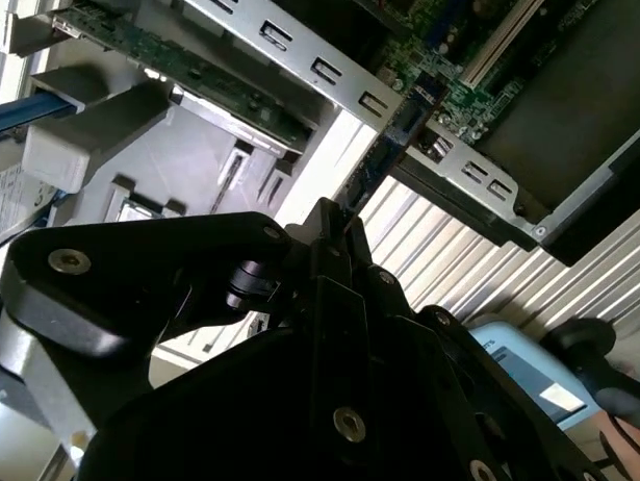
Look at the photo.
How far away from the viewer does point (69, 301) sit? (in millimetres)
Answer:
65 millimetres
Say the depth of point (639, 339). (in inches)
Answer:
33.2 inches
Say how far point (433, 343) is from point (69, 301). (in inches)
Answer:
2.9 inches
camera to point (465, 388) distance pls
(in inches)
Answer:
4.0 inches
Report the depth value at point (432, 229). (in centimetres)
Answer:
38.3 centimetres
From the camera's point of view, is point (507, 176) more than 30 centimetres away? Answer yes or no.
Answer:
no
